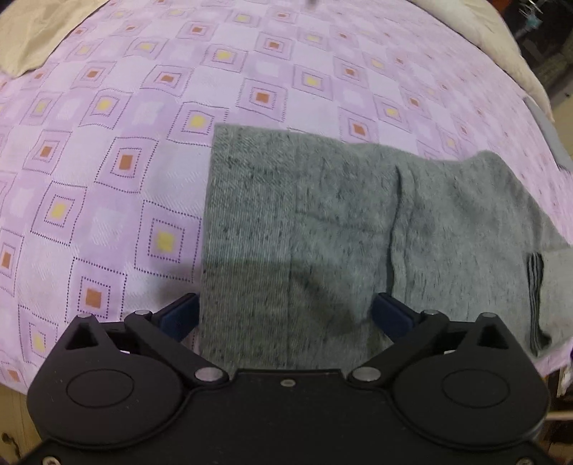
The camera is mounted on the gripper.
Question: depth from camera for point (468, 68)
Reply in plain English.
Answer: Point (468, 68) sits about 35.7 cm away.

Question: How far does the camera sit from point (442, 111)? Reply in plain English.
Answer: Somewhere near 25.1 cm.

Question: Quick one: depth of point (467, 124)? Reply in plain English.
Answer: That's 26.3 cm.

